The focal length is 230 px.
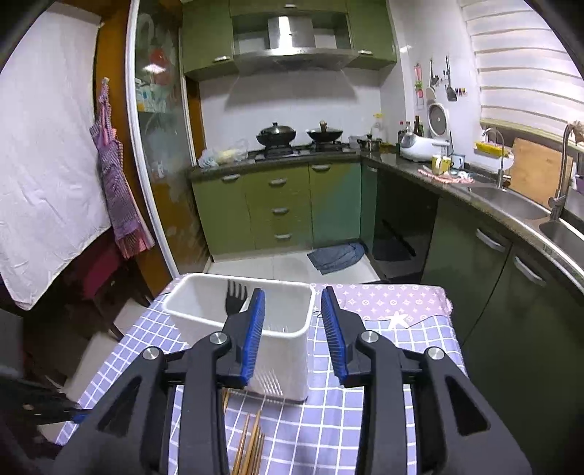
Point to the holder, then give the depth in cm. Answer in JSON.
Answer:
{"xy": [288, 351], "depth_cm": 16.8}

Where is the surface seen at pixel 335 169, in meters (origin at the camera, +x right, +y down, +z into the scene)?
(0.337, -0.527, 1.571)

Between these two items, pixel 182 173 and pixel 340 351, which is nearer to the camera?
pixel 340 351

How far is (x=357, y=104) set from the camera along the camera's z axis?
1.81 meters

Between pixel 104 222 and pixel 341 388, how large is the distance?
1350mm

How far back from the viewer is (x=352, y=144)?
188.9cm

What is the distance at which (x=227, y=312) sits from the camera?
0.809ft

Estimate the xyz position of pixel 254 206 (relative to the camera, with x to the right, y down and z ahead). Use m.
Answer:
(-0.261, -0.263, 1.671)

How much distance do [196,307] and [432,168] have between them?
1086 millimetres

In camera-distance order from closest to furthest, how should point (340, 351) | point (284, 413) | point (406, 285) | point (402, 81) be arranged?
point (340, 351)
point (284, 413)
point (406, 285)
point (402, 81)

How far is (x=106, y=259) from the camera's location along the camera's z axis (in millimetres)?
1041

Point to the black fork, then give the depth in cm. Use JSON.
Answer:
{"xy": [236, 297], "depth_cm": 23.3}

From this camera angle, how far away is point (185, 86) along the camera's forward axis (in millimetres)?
1360

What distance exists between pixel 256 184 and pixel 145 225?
0.83 metres

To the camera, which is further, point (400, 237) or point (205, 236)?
point (205, 236)

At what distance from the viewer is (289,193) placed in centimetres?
164.2

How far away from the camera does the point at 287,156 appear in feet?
5.17

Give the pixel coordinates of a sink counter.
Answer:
(510, 204)

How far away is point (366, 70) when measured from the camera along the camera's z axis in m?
1.64

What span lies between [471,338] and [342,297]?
2.142 ft
